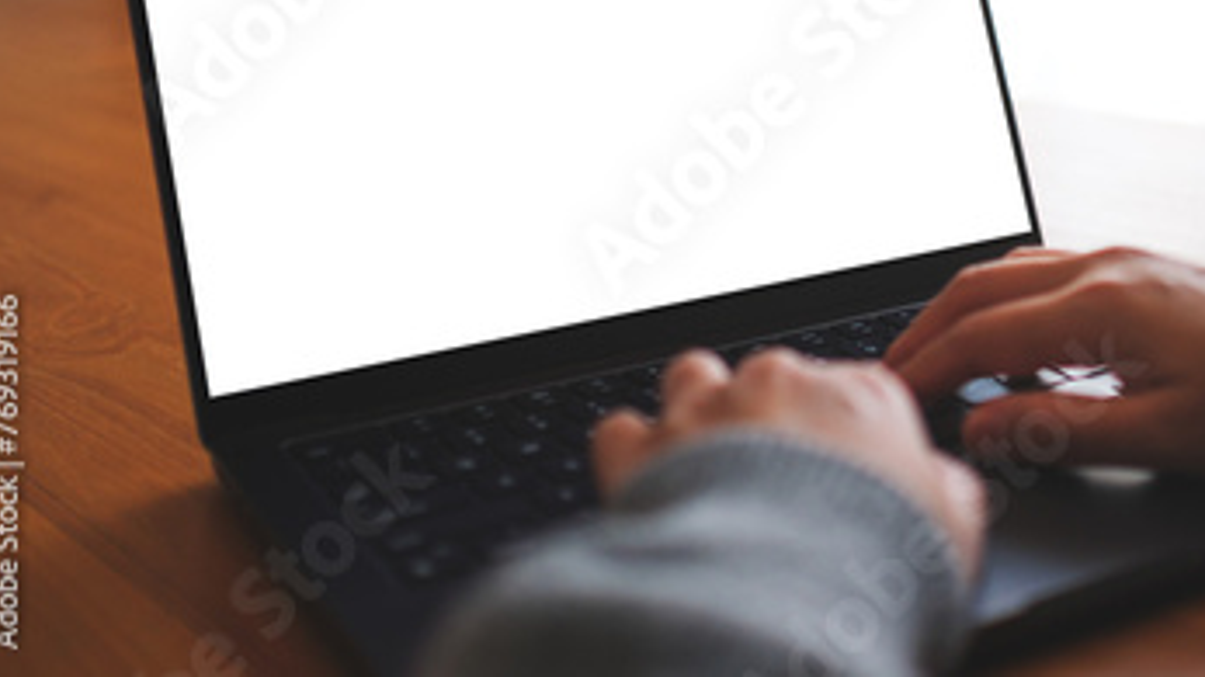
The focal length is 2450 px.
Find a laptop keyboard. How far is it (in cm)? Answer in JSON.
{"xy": [505, 456], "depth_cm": 76.6}
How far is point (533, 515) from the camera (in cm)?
72.5
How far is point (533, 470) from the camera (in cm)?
75.6
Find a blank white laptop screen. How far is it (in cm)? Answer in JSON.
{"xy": [546, 32], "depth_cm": 90.7}
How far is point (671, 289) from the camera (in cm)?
89.7
